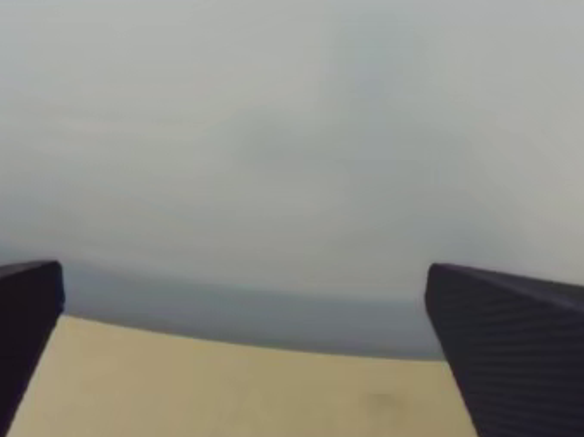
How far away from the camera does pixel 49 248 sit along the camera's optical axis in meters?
0.59

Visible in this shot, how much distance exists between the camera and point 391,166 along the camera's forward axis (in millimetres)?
475

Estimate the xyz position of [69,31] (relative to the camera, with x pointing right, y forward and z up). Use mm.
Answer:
(-173, 420, 142)

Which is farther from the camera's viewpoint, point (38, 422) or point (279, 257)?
point (279, 257)

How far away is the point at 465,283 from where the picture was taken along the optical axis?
96mm

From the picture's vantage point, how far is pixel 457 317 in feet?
0.33

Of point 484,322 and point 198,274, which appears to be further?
point 198,274

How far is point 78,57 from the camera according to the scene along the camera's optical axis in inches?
17.16

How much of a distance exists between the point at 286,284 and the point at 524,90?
0.954 feet

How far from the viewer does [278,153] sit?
1.569ft

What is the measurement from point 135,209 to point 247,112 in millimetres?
156

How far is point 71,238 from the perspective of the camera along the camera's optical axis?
574 millimetres

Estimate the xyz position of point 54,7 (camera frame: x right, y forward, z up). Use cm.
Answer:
(-18.2, 40.6, 15.8)

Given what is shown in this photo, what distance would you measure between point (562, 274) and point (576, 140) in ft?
0.53

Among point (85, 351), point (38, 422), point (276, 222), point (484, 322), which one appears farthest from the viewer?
point (276, 222)

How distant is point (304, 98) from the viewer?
44.1 cm

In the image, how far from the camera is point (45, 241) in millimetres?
584

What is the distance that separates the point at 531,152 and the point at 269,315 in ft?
1.02

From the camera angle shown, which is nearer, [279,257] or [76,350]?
[76,350]

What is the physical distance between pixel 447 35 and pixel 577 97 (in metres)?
0.12

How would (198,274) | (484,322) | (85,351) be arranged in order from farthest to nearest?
(198,274), (85,351), (484,322)

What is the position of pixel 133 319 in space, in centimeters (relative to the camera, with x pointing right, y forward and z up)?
(-17.6, 64.8, -11.7)

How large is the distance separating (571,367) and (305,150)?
413 mm
